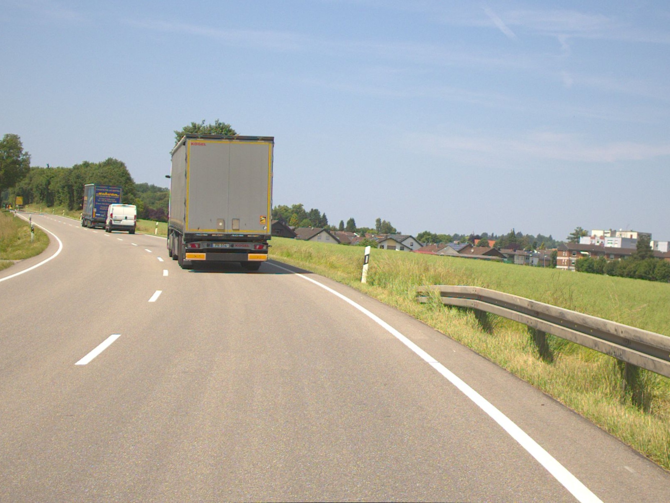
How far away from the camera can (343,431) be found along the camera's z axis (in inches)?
418

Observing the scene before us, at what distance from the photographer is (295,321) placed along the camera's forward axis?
22.4 meters

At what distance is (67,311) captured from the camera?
78.0ft

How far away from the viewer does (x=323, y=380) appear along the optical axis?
14050 mm

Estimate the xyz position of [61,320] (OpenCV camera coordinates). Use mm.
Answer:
(-4142, 1042, 21759)

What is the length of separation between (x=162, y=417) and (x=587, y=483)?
3932mm

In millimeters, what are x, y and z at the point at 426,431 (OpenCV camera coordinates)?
(681, 1328, 10669)

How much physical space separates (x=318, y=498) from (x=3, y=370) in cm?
732

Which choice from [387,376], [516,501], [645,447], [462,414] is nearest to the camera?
[516,501]

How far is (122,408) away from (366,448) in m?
2.77

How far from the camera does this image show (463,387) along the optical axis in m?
13.6

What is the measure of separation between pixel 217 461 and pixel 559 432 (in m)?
2.86

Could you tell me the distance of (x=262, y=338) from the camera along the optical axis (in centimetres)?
1894

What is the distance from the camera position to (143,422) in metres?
11.2

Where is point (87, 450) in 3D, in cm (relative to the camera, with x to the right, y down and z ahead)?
(-167, 134, 971)

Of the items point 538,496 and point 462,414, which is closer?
point 538,496

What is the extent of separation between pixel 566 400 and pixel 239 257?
93.1 ft

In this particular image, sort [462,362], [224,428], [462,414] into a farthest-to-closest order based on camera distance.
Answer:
[462,362] > [462,414] > [224,428]

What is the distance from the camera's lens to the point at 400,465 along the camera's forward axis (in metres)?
9.21

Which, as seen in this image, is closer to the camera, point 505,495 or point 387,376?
point 505,495

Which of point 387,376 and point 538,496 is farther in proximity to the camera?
point 387,376

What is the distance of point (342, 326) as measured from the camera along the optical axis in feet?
70.1

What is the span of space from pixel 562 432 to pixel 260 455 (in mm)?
2420
